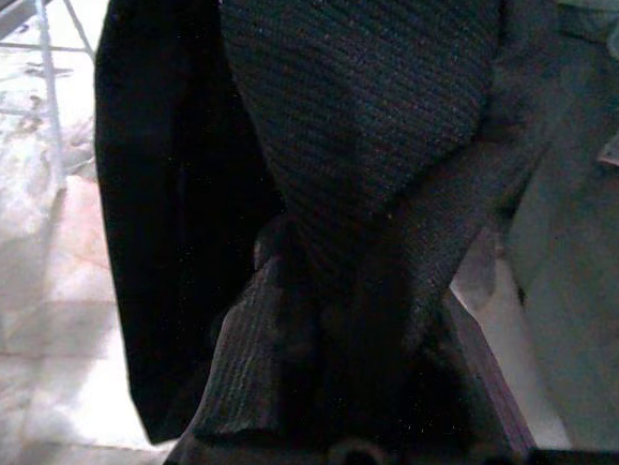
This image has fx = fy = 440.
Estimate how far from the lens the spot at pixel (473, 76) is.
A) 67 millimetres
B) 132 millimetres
A) 67 millimetres
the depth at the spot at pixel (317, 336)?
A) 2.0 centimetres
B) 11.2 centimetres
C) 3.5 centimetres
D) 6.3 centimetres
D) 6.3 centimetres
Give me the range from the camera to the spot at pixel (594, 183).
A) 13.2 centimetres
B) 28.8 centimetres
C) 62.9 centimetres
C) 62.9 centimetres
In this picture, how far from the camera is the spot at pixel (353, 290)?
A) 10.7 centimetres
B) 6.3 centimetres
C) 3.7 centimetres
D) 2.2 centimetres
B) 6.3 centimetres
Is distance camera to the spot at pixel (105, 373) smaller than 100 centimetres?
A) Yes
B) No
A) Yes
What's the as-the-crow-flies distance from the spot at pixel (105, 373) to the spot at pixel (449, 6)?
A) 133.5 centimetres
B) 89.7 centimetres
B) 89.7 centimetres
